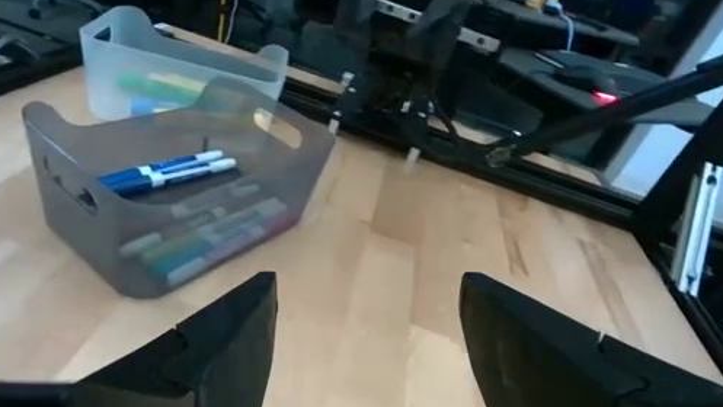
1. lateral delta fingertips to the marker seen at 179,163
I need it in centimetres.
left by 13.0 centimetres
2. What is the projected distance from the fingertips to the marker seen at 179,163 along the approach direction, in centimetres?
30.9 centimetres
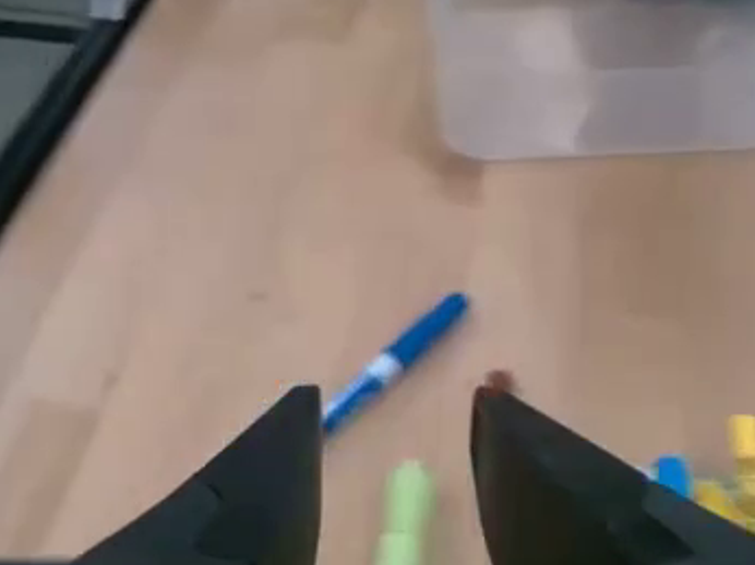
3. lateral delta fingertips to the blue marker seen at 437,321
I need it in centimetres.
right by 3.8 centimetres
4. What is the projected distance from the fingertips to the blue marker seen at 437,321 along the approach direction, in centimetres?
19.1 centimetres
